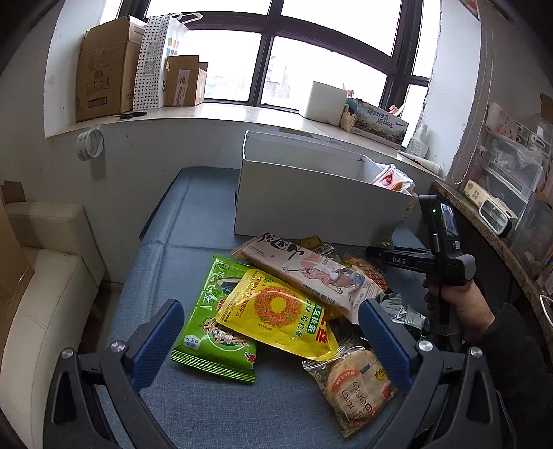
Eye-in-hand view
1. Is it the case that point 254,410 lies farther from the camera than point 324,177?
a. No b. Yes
a
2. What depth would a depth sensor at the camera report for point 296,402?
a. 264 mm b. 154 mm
b
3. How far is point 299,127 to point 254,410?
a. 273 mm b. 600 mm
b
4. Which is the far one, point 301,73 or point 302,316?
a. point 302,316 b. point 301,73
b
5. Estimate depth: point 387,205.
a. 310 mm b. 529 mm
a
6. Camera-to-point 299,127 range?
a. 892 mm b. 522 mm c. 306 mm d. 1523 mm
b
